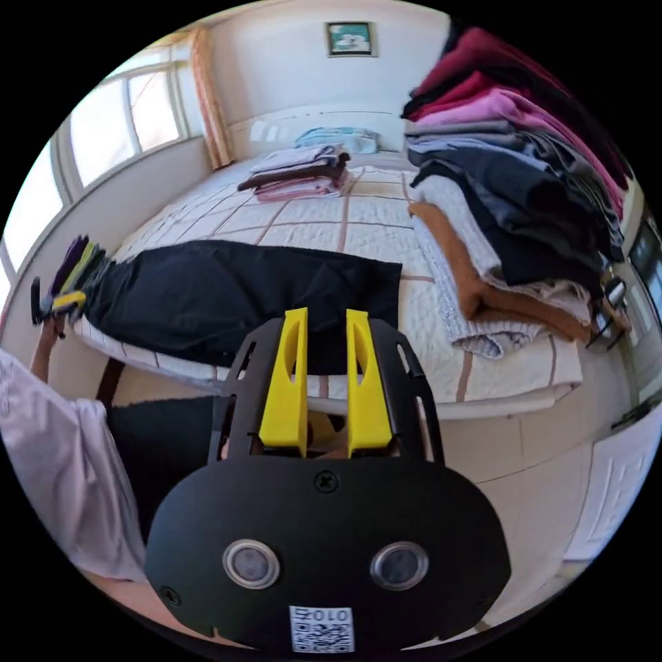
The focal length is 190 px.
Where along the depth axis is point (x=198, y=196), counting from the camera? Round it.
81 centimeters
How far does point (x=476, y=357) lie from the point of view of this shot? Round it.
21 centimeters
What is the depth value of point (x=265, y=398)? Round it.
7 centimeters
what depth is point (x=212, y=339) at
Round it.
28 centimeters
